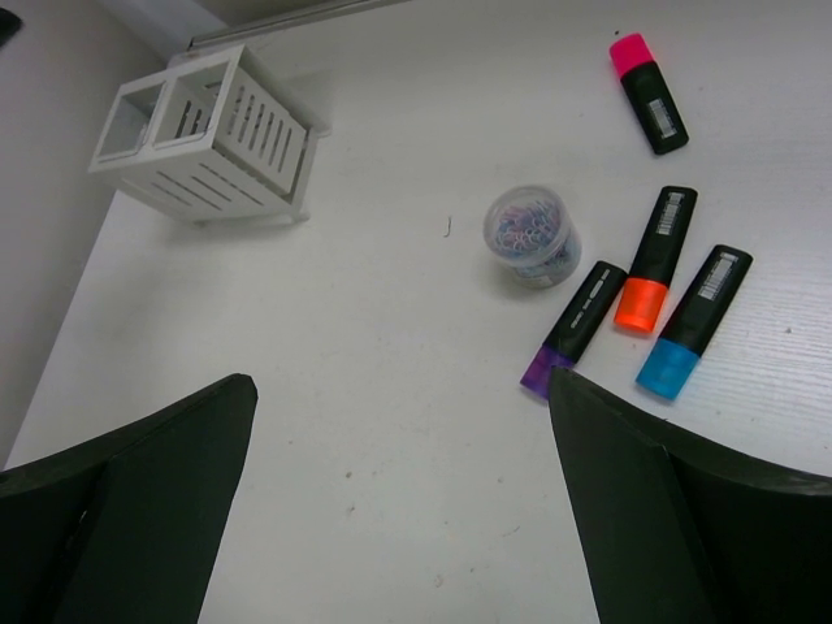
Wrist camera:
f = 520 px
<question>Current distance from fingertips to the pink highlighter? A rough figure will do.</question>
<answer>341 millimeters</answer>
<question>Could you estimate how far the round translucent grey roll is from the fingertips of the gripper? A rough figure will do.</question>
<answer>231 millimeters</answer>
